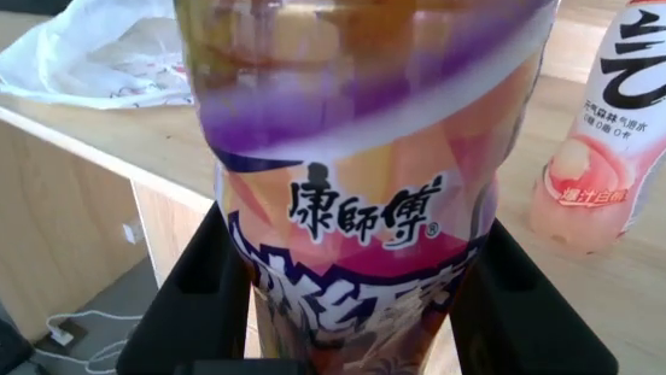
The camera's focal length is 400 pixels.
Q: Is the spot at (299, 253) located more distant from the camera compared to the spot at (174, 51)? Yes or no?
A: No.
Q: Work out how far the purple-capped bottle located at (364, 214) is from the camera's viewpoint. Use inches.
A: Approx. 2.7 in.
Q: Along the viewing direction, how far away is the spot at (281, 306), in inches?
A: Approx. 3.4 in.
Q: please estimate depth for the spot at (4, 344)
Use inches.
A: Approx. 47.5 in.
